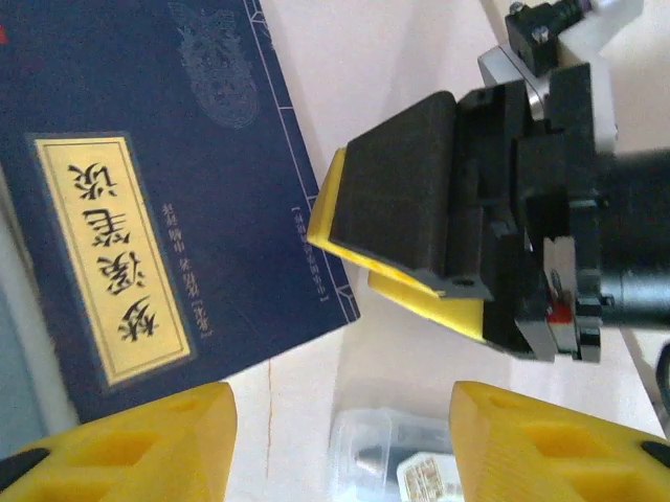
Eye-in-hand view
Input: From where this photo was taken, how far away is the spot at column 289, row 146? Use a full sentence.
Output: From the viewpoint of this photo, the spot at column 289, row 146 is 8.3 inches away.
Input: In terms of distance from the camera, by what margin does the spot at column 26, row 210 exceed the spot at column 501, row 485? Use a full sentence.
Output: Relative to the spot at column 501, row 485, the spot at column 26, row 210 is further back by 2.9 inches.
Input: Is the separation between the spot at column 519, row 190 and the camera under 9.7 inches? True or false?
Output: True.
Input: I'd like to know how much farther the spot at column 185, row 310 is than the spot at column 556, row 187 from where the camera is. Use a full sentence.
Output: The spot at column 185, row 310 is farther from the camera than the spot at column 556, row 187 by 2.5 inches.
